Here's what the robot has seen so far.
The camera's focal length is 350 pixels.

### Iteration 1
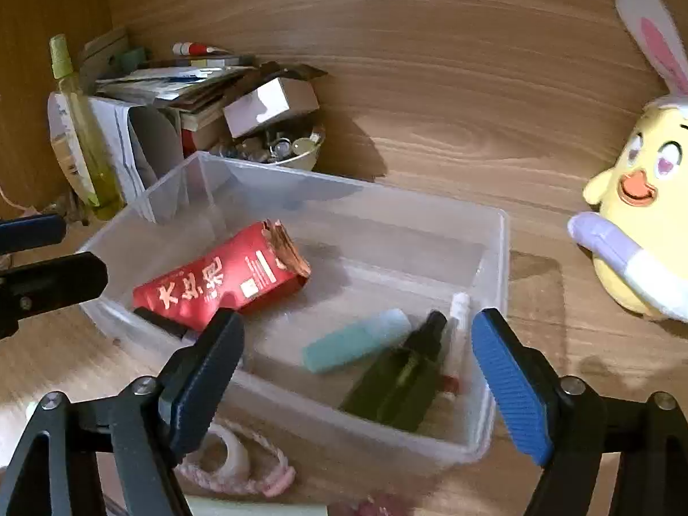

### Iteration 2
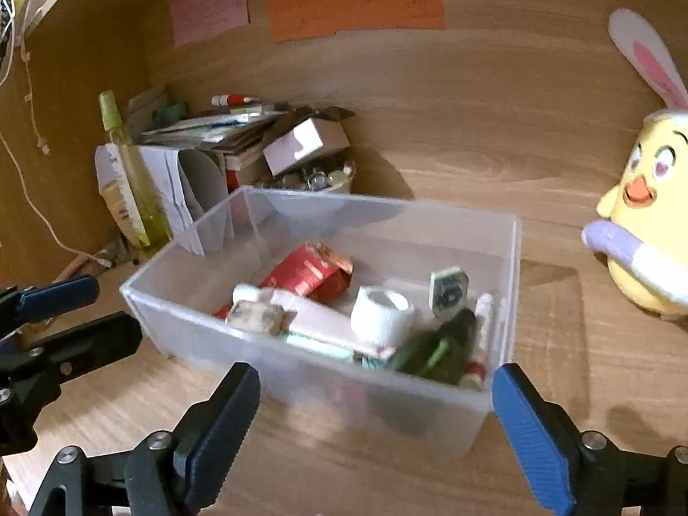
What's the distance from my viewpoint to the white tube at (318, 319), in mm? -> 246 millimeters
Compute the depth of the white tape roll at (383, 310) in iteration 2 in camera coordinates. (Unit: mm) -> 216 millimeters
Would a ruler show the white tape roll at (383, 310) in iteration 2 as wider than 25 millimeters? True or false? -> true
